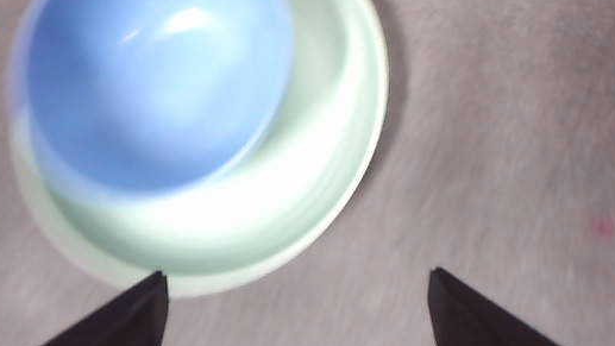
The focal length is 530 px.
Question: What's the left-right, up-down, front-back correction to get the jaws on the blue bowl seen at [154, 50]? No need to be exact.
Answer: 9 centimetres left / 2 centimetres up / 22 centimetres forward.

Question: So if I just push forward from here, do I pass within 3.9 centimetres of the green plate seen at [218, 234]?
Answer: No.

Question: would 7 centimetres of forward travel leave the gripper short of the green plate
Answer: Yes.

